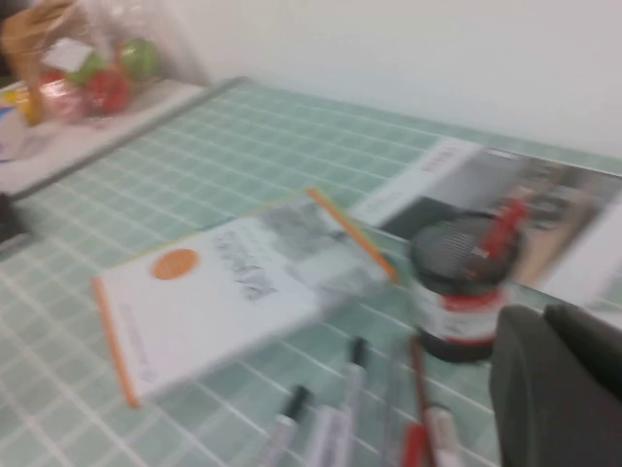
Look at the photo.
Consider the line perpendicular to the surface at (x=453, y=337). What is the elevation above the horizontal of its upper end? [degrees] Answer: 1°.
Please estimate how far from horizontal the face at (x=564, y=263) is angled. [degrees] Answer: 2°.
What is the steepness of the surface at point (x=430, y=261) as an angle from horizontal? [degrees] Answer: 4°.
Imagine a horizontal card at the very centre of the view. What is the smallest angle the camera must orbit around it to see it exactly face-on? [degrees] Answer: 54°.
